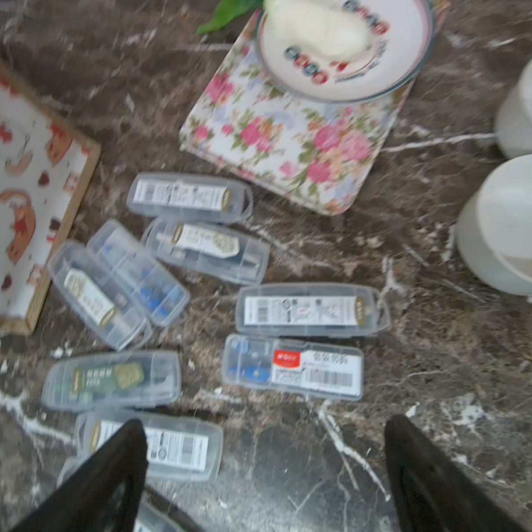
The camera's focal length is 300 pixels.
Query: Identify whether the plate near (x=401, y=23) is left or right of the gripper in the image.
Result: Right.
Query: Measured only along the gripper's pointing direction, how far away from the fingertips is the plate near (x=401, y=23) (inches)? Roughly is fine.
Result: Approximately 14 inches.
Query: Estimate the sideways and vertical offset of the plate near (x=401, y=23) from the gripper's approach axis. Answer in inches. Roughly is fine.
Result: 6 inches right; 7 inches up.
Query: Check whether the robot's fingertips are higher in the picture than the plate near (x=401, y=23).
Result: No.
